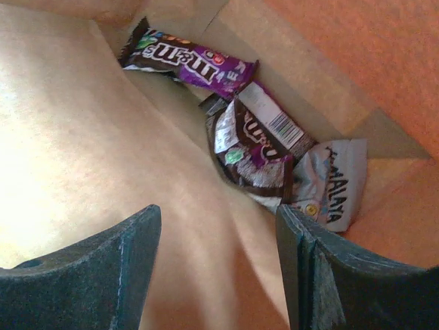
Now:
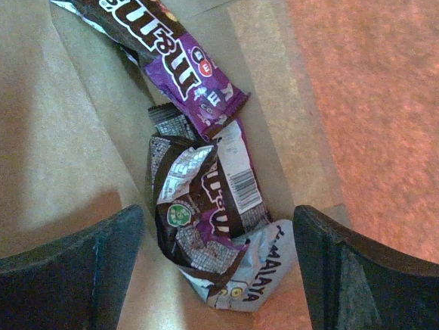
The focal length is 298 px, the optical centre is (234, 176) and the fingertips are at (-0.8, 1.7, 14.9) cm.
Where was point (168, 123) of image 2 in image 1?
[213, 108]
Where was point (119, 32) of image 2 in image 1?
[157, 64]
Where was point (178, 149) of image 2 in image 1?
[218, 115]
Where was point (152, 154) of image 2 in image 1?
[207, 129]
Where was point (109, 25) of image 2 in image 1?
[152, 64]
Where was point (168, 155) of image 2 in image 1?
[214, 122]
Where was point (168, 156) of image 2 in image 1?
[214, 122]
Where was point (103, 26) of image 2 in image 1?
[150, 66]
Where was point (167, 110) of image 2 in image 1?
[211, 101]
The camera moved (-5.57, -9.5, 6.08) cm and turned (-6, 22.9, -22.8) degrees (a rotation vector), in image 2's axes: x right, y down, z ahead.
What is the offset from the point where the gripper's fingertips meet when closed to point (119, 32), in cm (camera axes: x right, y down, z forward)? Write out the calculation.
In image 1: (157, 64)
Lens distortion: small
Without the rotation = (157, 64) rotated by (6, -22.9, 22.8) degrees = (76, -51)
Parallax in y = -51 - 32 = -83 px
Pixels from centre = -51 - 176 = -227 px
Depth = (focal length · move down - pixels from centre · move ahead) / parallax = (298 · (-9.5) - (-227) · 6.08) / (-83) = (-2831 - (-1380.16)) / (-83) = -1450.84 / (-83) = 17.5 cm
Right of the camera ≈ -6.9 cm
Down from the camera ≈ -8.5 cm
Offset = (right, down, depth) - fingertips = (-6.9, -8.5, 17.5) - (-0.8, 1.7, 14.9) = (-6.1, -10.2, 2.6) cm
Would the fingertips close on that exact spot? no
